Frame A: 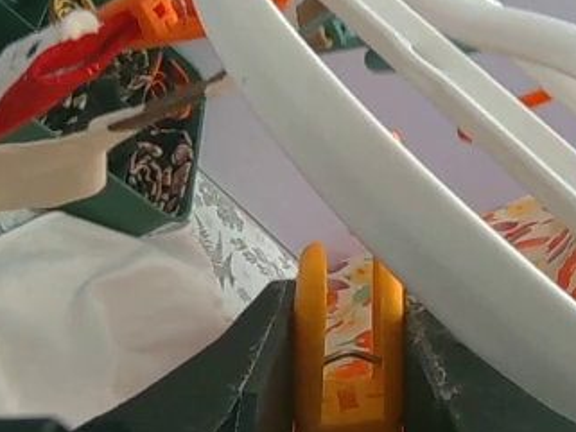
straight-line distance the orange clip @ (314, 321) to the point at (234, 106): 725 millimeters
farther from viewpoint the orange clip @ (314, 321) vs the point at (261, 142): the point at (261, 142)
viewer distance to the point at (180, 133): 716 millimeters
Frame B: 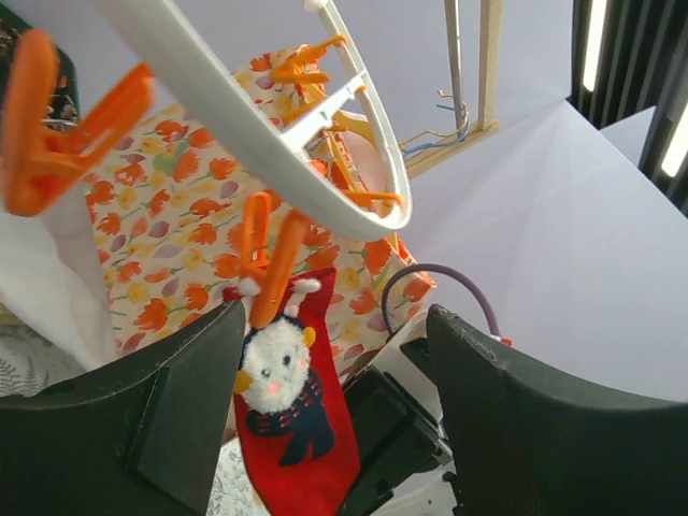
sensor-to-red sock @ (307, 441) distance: 229 millimeters
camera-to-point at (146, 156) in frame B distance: 555 millimeters
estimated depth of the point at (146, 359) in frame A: 620 millimeters
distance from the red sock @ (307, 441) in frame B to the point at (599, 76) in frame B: 3753 millimeters
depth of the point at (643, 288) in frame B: 842 millimeters
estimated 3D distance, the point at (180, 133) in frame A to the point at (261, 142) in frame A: 167 millimeters
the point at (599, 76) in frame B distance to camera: 3074 millimeters
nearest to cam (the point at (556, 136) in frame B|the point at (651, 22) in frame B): the point at (556, 136) in frame B
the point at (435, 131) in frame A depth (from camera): 843 millimeters
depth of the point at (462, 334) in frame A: 108 millimeters
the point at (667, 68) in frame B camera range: 2459 millimeters
